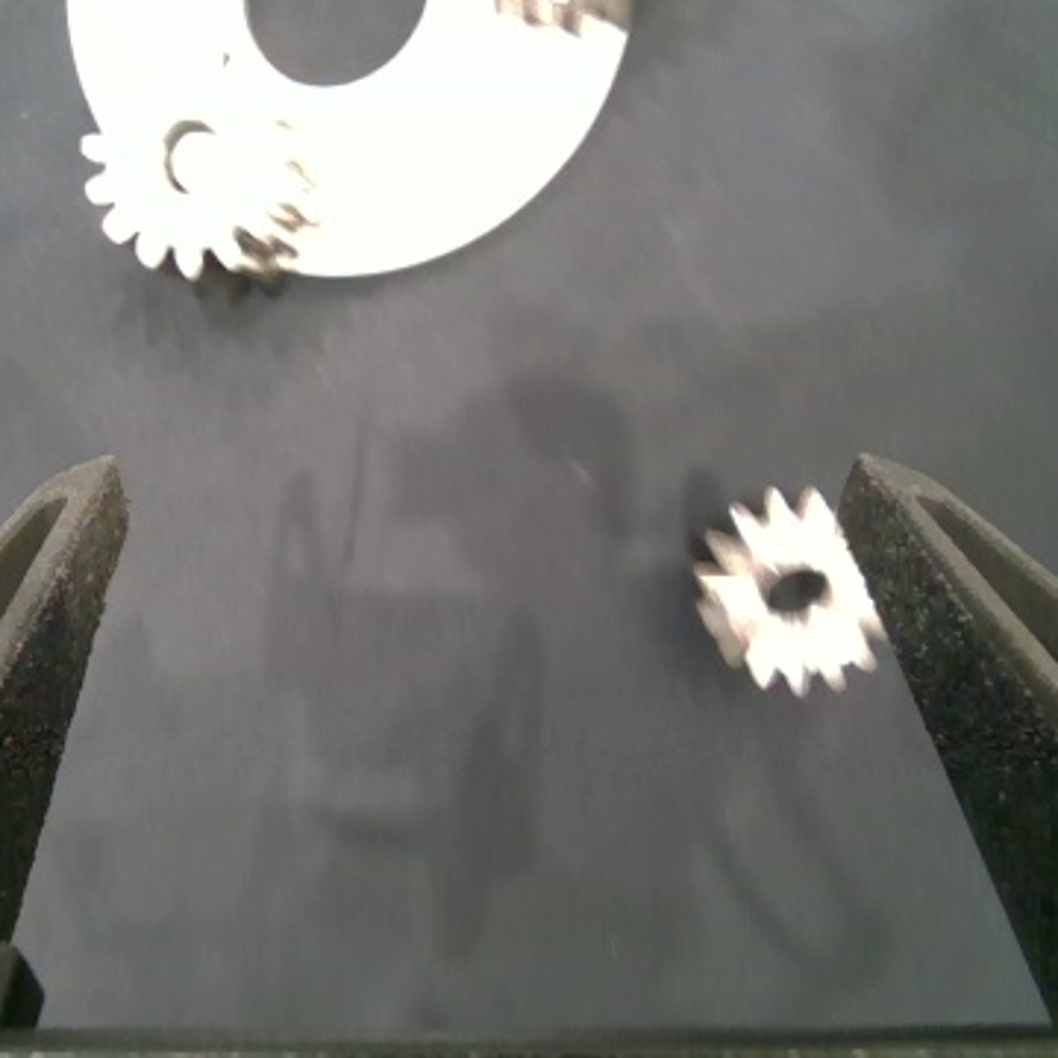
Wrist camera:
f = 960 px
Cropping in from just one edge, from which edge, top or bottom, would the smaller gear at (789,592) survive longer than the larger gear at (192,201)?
top
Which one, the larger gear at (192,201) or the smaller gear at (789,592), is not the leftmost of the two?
the smaller gear
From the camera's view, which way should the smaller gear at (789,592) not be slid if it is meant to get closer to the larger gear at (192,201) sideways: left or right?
right
